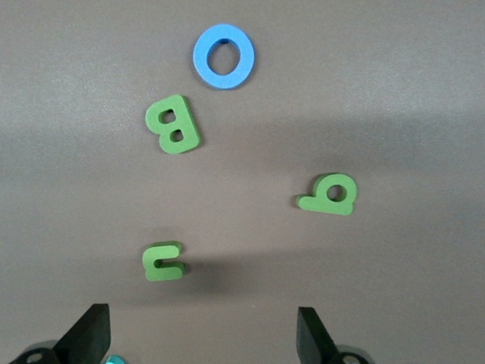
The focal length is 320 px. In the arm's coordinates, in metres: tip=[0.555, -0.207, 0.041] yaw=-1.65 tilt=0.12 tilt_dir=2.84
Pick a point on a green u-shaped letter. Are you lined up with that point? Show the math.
Green u-shaped letter: pixel (163, 259)
Where the gripper would land: (210, 280)
Offset right in the picture: about -0.030 m
Offset up in the picture: about 0.015 m
Picture right, in the arm's axes = (cos(yaw), sin(yaw)) = (cos(-1.65), sin(-1.65)) = (-0.079, -0.997)
Picture up, in the arm's axes = (-sin(yaw), cos(yaw)) = (0.997, -0.079)
Move = offset right * picture right + offset up * picture up = -0.030 * (-0.079, -0.997) + 0.015 * (0.997, -0.079) = (0.017, 0.029) m
Goal = tip + move = (0.555, -0.207) + (0.017, 0.029) = (0.572, -0.178) m
Length of the move = sqrt(0.017^2 + 0.029^2) = 0.034 m
Lined up (within 0.02 m)? 0.034 >= 0.02, so no
